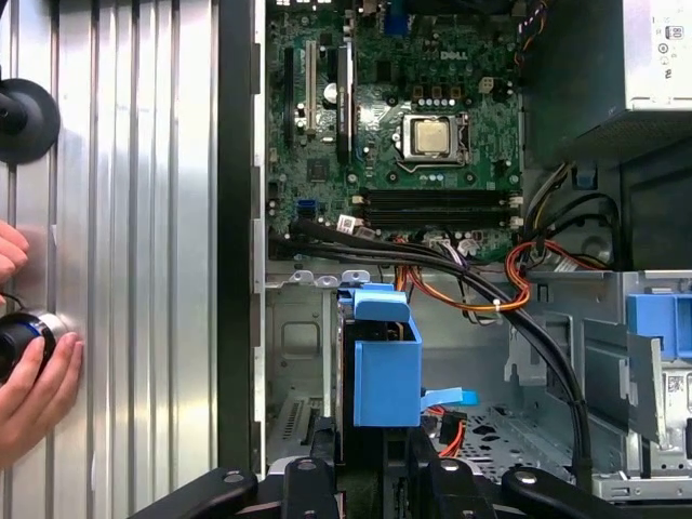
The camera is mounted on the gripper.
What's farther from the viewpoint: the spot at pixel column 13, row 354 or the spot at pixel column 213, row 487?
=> the spot at pixel column 13, row 354
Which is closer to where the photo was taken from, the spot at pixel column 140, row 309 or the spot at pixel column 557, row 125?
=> the spot at pixel column 557, row 125
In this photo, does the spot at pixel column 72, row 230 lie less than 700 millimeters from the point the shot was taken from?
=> yes
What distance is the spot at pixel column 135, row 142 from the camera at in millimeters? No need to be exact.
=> ~422 millimeters
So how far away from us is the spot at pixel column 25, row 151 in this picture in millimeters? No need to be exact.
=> ~413 millimeters
